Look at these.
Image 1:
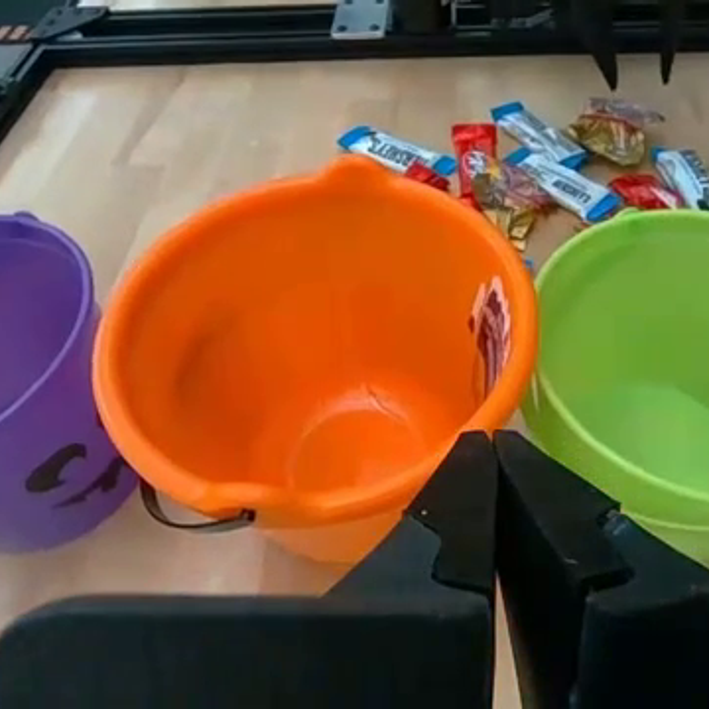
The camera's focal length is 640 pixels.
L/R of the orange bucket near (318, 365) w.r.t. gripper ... left
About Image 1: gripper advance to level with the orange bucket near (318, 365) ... 0.238 meters
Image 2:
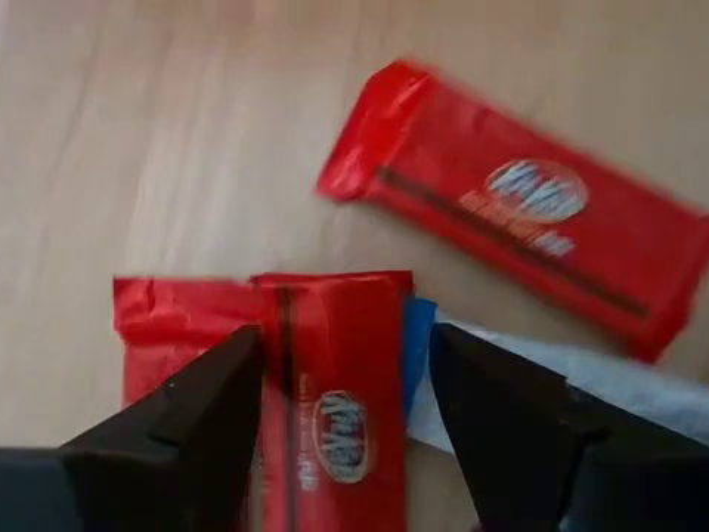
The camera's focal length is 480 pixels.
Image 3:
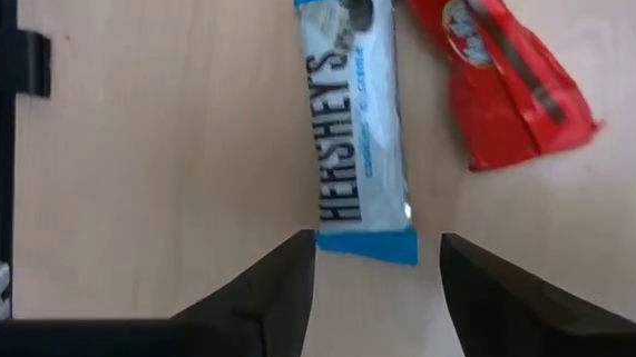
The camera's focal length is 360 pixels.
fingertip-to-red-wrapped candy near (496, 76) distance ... 0.057 meters
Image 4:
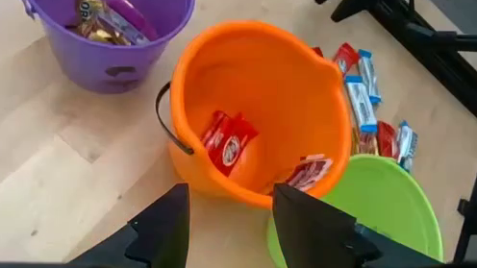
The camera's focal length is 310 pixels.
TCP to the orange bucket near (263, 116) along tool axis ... 0.263 meters
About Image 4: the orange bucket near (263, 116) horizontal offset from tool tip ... right by 0.060 meters
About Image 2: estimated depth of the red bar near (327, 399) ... 0.106 meters
